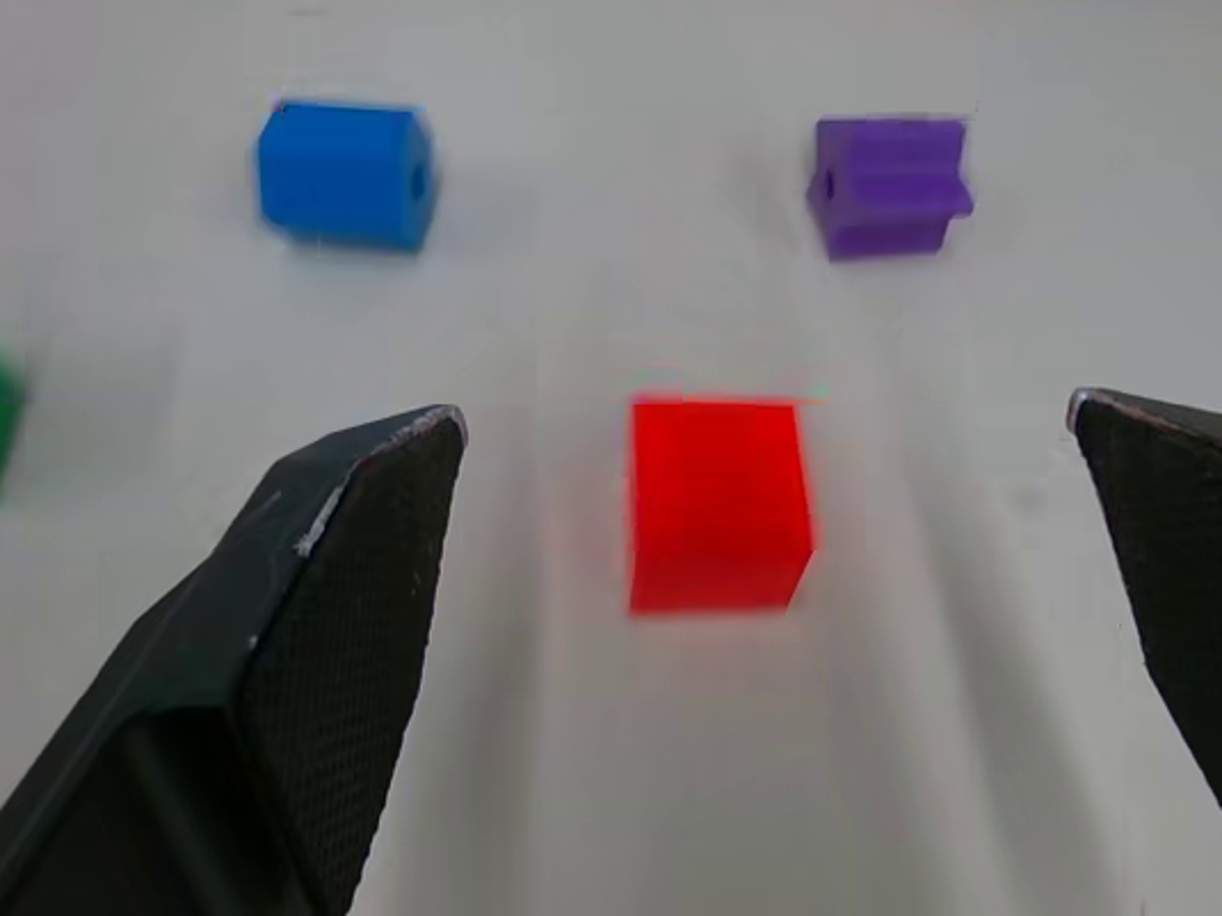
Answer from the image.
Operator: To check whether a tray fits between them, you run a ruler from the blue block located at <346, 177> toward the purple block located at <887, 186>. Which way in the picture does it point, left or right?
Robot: right
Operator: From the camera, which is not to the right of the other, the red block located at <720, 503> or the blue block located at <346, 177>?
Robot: the blue block
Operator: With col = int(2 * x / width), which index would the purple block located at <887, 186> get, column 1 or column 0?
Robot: column 1
